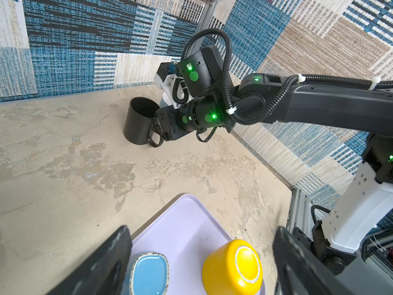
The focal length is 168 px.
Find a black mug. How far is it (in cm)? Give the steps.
Location: (140, 121)
Endpoints: (142, 144), (148, 98)
Size in pixels = sqrt((148 - 142)^2 + (144 - 98)^2) = 46 px
Physical size ≈ 12.0 cm
Depth = focal length * physical size / size in pixels = 168 * 12.0 / 46 = 43.8 cm
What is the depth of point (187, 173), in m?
0.49
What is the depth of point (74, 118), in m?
0.42
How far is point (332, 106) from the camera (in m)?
0.23
